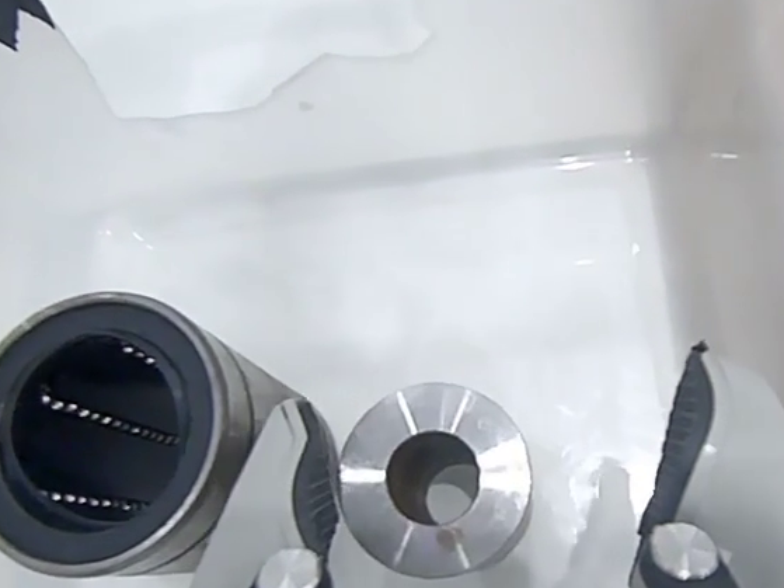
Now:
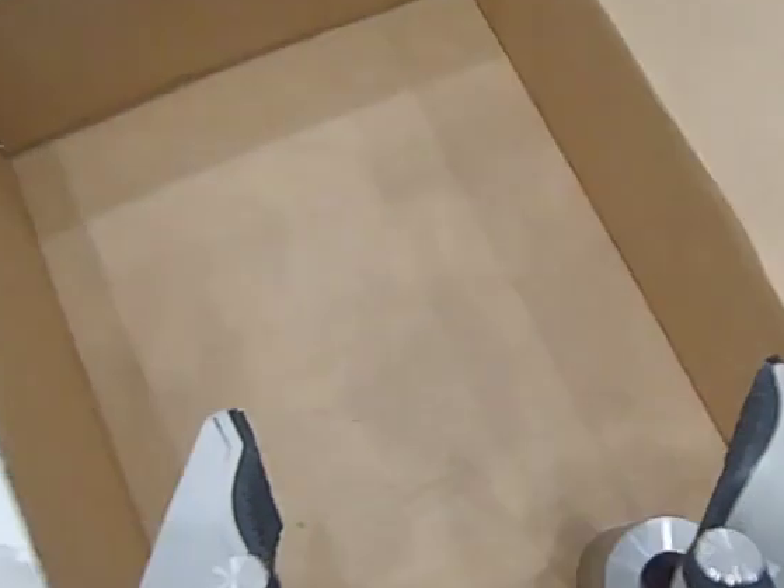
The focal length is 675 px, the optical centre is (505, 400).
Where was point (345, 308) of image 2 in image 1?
out of view
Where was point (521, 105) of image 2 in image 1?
out of view
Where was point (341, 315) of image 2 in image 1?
out of view
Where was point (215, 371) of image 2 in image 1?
out of view
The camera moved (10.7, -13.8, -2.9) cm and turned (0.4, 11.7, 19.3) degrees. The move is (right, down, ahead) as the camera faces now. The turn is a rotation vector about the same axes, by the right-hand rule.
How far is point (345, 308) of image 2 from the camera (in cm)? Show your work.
In image 1: out of view, so can't triangulate
Depth by eye ≈ 25.2 cm
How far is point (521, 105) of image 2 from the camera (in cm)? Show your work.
In image 1: out of view, so can't triangulate
Depth by eye ≈ 27.5 cm
